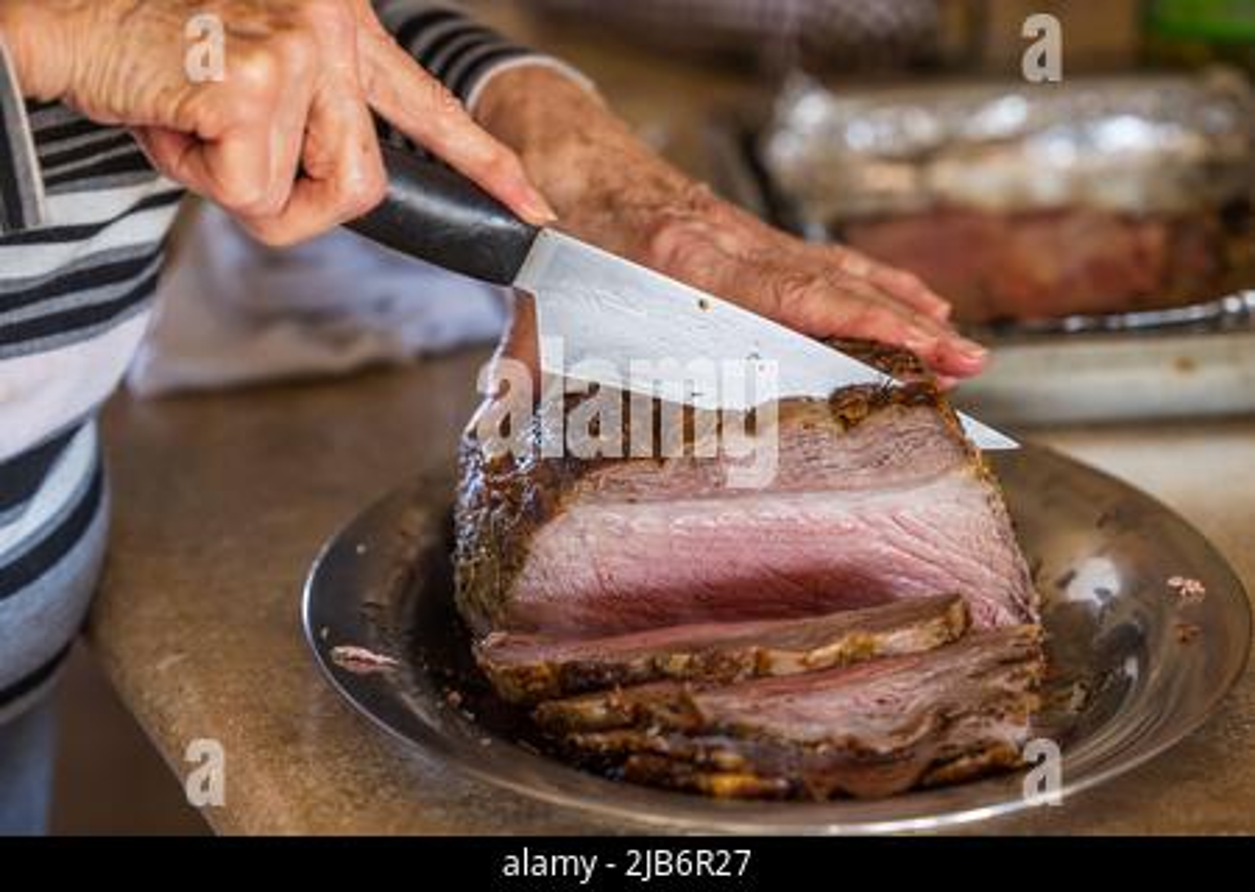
The direct distance between the carving knife seen at (606, 299) and the metal serving platter seen at (1066, 547) works out to 9 inches.
From the image, the width of the carving knife is estimated at 2 inches.
The span of the metal serving platter along its longest direction is 14 inches.
The carving knife sits 42 inches from the camera.
In camera coordinates, the metal serving platter has a depth of 45 inches.
